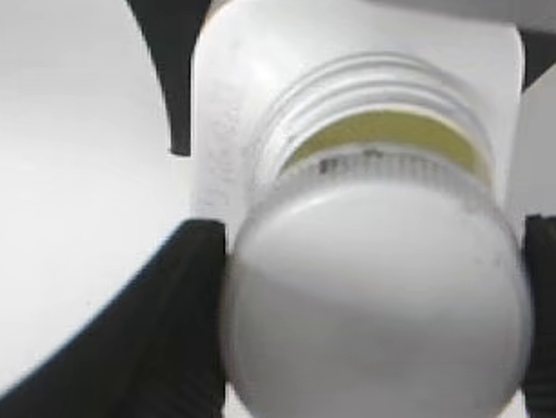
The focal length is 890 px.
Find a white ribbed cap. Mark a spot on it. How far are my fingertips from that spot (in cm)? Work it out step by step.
Where the fingertips would meet: at (378, 286), depth ≈ 12.1 cm
White ribbed cap: at (377, 313), depth ≈ 11.0 cm
Ahead = object depth - fingertip depth = 11.0 - 12.1 = -1.1 cm
Right of the fingertips ≈ 0.0 cm
Down from the fingertips ≈ 0.1 cm
Total distance = √(ahead² + right² + down²) = √((-1.1)² + 0.0² + 0.1²) = 1.1 cm
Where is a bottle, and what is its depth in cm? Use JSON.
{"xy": [357, 119], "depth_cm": 13.6}
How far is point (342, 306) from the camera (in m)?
0.110
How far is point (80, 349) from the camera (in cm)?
8.6
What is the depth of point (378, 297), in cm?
11.0
